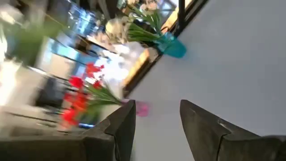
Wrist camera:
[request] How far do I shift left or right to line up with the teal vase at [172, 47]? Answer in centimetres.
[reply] From here, 8.8 centimetres to the right.
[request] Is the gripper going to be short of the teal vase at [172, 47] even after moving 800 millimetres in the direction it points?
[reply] Nope.
